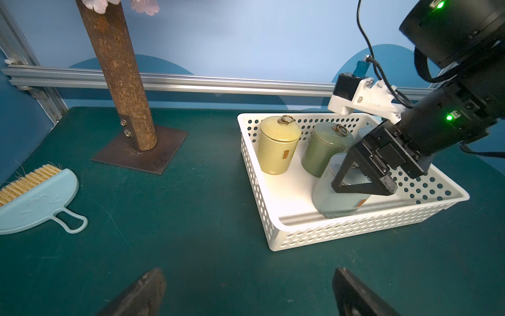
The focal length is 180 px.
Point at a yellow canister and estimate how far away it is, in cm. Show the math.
Position in the image: (281, 131)
Edges: (258, 141), (296, 147)
Span in the image = √((296 - 258)² + (147 - 141)²) = 38 px
Physical span ≈ 7.0 cm
Depth = focal length · physical span / span in the image = 180 · 7.0 / 38 = 33.2 cm
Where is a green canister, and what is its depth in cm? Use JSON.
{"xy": [330, 141], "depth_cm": 32.1}
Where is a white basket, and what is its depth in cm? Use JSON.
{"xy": [288, 207], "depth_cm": 31.5}
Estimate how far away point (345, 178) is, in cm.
25.6
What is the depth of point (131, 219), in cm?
27.2
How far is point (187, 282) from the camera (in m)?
0.227
